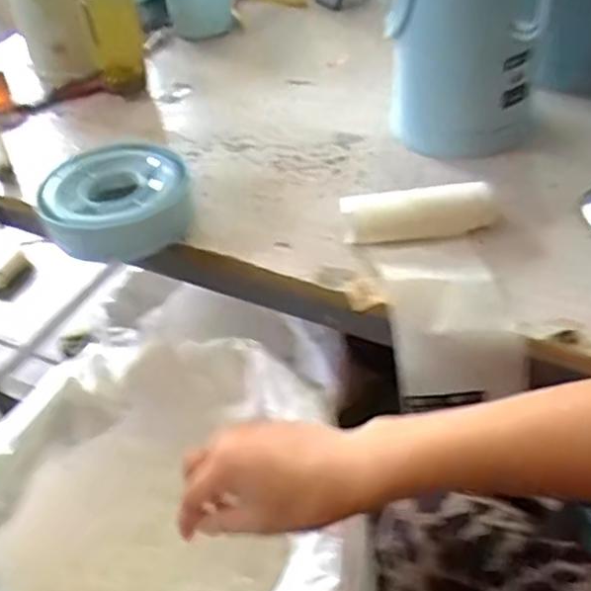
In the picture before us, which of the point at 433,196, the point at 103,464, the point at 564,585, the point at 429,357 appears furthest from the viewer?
the point at 103,464

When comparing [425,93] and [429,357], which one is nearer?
[429,357]

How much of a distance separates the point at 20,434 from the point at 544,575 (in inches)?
16.67

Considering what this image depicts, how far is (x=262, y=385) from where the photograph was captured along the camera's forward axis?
626mm

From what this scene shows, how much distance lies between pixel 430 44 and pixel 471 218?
0.626 ft

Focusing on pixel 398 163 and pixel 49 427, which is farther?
pixel 398 163

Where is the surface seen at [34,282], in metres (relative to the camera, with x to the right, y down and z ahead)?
(-0.589, -0.030, 1.502)

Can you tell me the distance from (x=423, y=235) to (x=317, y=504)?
0.31 metres

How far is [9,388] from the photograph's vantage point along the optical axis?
45.68 inches

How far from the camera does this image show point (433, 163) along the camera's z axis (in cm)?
71.8

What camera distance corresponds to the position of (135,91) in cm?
91.4

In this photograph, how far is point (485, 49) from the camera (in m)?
0.66

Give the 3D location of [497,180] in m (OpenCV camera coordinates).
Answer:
(0.204, -0.117, 0.683)

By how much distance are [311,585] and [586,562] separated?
0.19 meters

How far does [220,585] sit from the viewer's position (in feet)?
1.91

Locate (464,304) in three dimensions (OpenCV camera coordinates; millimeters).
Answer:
(141, 8, 561)

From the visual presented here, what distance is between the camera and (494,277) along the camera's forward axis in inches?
22.67

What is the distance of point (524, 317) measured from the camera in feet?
1.82

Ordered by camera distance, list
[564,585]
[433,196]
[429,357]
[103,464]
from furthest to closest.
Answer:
1. [103,464]
2. [433,196]
3. [429,357]
4. [564,585]

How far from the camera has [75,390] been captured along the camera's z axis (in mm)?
604

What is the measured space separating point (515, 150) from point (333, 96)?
251 millimetres

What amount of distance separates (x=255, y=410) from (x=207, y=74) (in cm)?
57.7

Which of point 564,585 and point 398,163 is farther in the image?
point 398,163
